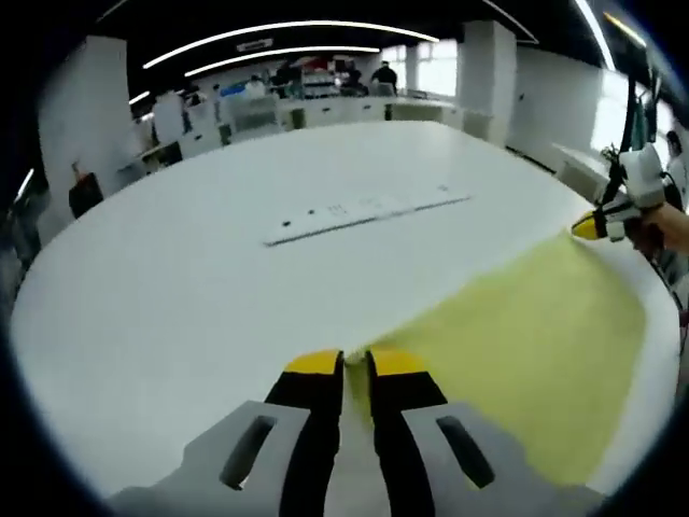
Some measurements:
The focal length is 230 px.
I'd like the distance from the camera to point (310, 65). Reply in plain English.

The camera is 4.05 meters from point (310, 65).

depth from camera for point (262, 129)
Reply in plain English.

Point (262, 129) sits about 1.69 meters away.

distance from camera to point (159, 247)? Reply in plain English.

The camera is 0.23 meters from point (159, 247).

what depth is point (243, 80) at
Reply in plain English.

The depth is 3.81 meters.

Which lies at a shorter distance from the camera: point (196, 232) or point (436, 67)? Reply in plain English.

Point (196, 232) is closest.

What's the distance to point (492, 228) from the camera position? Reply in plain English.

Somewhere near 0.25 meters.

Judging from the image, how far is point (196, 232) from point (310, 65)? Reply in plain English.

~5.96 meters

